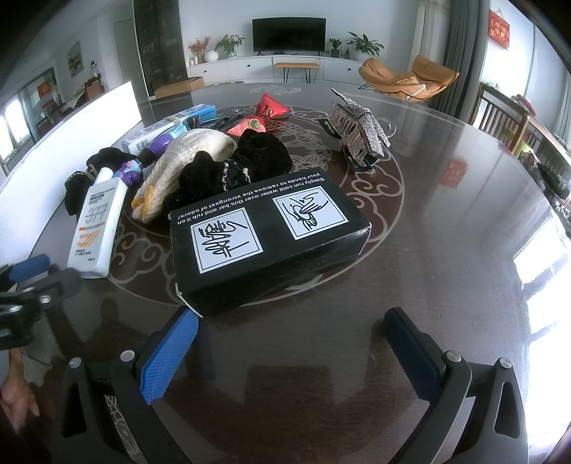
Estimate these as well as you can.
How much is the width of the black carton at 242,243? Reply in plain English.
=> Probably around 6 cm.
